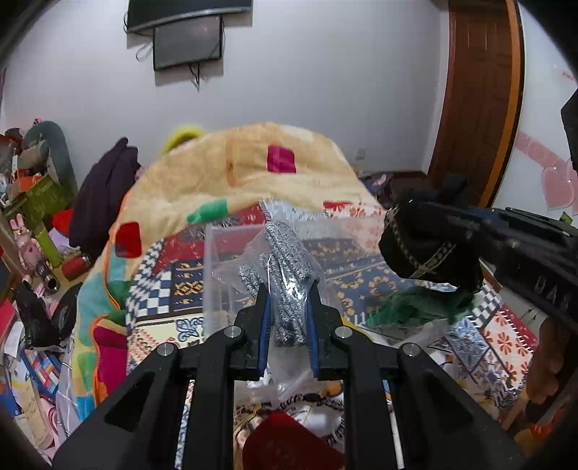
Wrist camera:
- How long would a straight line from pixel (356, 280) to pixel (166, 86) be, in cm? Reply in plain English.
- Best guess: 137.3cm.
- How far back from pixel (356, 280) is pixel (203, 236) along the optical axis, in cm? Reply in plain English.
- 6.2cm farther.
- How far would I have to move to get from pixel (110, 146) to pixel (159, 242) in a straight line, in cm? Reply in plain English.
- Looks like 120.8cm.
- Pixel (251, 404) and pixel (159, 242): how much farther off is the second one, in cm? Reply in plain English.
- by 24.3cm
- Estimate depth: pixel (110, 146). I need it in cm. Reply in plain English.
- The camera is 98.8cm from pixel (110, 146).
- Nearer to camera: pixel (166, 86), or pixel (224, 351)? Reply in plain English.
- Pixel (224, 351) is closer to the camera.
